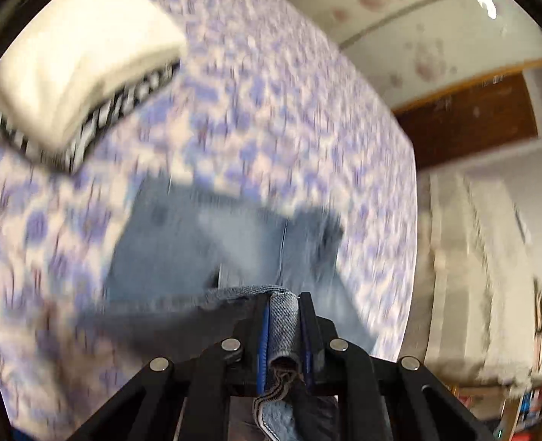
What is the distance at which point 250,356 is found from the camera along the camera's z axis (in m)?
0.075

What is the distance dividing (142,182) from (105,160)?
7.2 cm

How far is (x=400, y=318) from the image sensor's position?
0.641 m

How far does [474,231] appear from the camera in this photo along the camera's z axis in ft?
3.422

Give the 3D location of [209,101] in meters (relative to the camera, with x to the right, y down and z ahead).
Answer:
(-0.129, -0.249, 0.429)

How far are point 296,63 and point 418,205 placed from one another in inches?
51.76

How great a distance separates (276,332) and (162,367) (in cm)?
5.2

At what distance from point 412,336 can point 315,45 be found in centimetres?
156.8

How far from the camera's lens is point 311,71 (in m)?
0.781

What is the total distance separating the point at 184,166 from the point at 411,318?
122.2cm

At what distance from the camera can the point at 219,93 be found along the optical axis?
453mm

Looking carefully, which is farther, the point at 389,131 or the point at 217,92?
the point at 389,131

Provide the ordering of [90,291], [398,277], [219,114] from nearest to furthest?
[90,291] < [219,114] < [398,277]

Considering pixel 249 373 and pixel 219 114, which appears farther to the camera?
pixel 219 114

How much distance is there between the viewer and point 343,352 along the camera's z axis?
0.070 meters

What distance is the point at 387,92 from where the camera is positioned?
5.211 feet

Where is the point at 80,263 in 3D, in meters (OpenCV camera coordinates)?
(-0.248, 0.047, 0.223)

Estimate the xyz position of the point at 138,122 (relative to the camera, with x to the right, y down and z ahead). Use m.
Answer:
(-0.222, -0.168, 0.323)

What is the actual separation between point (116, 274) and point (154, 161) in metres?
0.178

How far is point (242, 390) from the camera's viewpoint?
2.46 inches

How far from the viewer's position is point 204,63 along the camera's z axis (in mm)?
453

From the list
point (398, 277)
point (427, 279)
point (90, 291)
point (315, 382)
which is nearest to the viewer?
point (315, 382)
